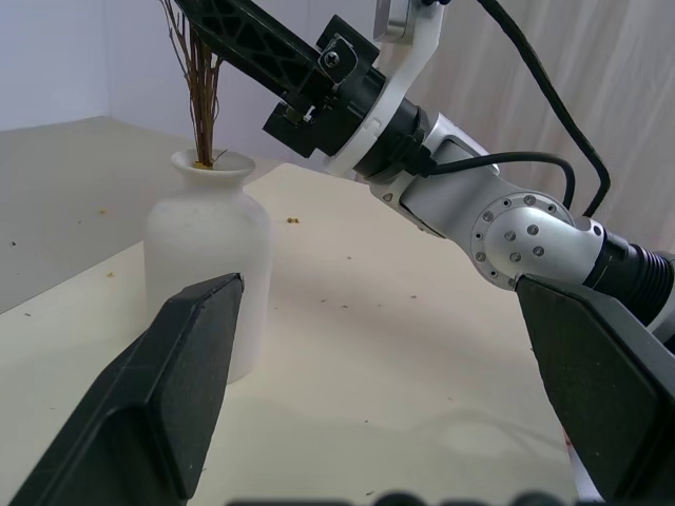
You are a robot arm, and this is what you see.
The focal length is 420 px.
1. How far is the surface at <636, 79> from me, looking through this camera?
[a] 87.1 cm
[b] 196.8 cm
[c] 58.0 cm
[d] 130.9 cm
[a]
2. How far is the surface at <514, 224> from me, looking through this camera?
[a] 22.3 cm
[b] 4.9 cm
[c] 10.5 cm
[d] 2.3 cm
[a]
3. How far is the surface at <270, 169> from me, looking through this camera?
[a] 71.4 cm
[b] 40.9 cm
[a]
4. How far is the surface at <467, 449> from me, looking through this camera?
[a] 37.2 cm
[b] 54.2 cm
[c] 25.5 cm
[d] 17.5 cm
[c]
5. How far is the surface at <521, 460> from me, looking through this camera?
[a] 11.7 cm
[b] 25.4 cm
[b]
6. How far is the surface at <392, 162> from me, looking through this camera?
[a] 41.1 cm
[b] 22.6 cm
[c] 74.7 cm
[b]
